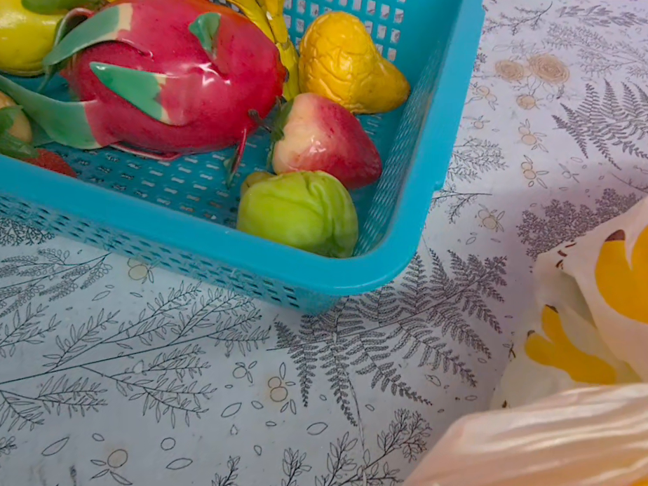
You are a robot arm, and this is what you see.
Please determine how far apart the point at (421, 355) and the point at (73, 78) are. In centimetres, please. Reply in plain English.
=> It comes to 24.6 cm.
How far back from the lens is the point at (547, 226), in centimetres? Reply in plain English.
=> Its depth is about 32.0 cm.
In this picture, how far from the camera is the point at (421, 355), in centimetres? Reply in plain English.
=> It's about 27.1 cm away.
Depth estimate for the point at (57, 112), please. In centimetres, please. Reply in plain English.
=> I'd estimate 29.3 cm.
Is the point at (135, 151) out past 60 cm from the camera?
=> no
What distance is the point at (376, 403) from the camera at, in centimetres? Reply in plain English.
=> The point at (376, 403) sits about 25.6 cm away.
